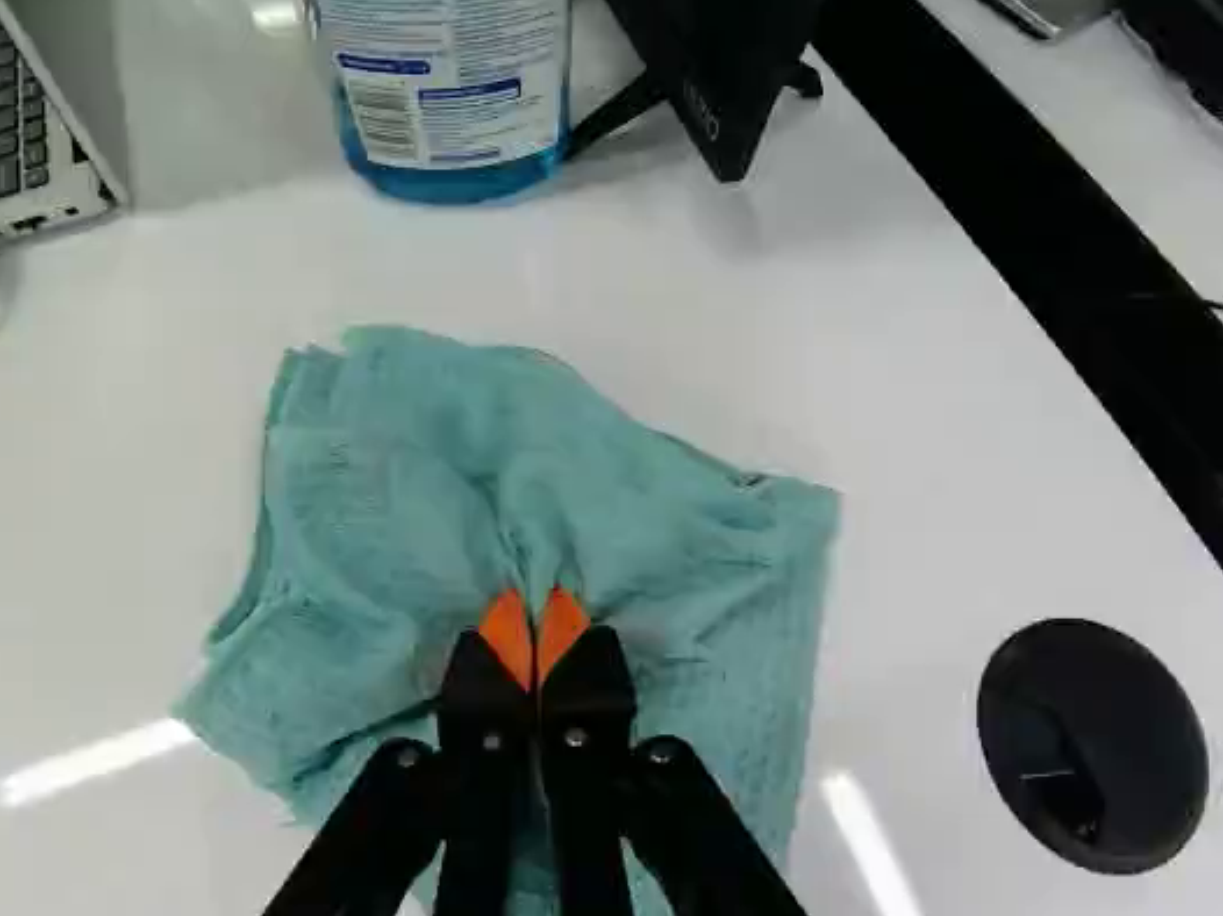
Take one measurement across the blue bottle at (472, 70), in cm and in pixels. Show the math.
True size ≈ 9.6 cm
Edges: (335, 70), (568, 70)
Size in the image = 568 - 335 = 233 px
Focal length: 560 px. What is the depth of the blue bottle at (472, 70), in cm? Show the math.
Depth = focal length · true size / size in the image = 560 · 9.6 / 233 = 23.1 cm
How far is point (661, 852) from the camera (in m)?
0.119
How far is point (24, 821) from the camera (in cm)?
18.9
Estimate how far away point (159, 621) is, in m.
0.212
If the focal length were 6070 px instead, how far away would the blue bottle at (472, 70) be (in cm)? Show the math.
Depth = focal length · true size / size in the image = 6070 · 9.6 / 233 = 250.1 cm
